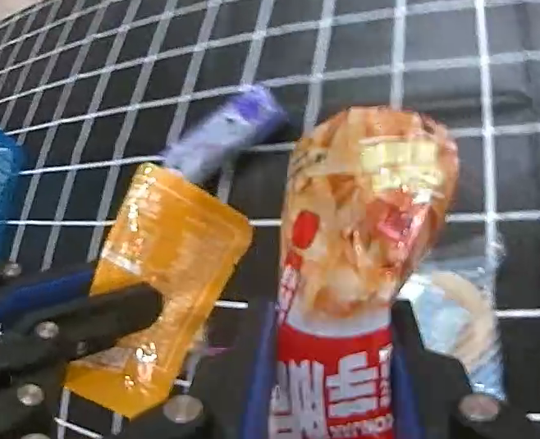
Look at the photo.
Q: What is the depth value of the point at (423, 411)? Roughly is fine.
A: 80 millimetres
Q: 670 millimetres — is the point at (257, 3) closer than that to the camera? Write 1 for yes and 0 for no.
A: 1
Q: Which of the point at (457, 229) and the point at (170, 433) is the camera farther from?
A: the point at (457, 229)
Q: depth from camera for the point at (311, 187)
Roughly is fine.
A: 116 millimetres
Q: What is the distance between the point at (173, 283) and the point at (311, 187), measured point to point? Roughly is fine.
A: 75 millimetres
Q: What's the range from the camera to the point at (173, 283)? Roughly is fine.
A: 169 millimetres
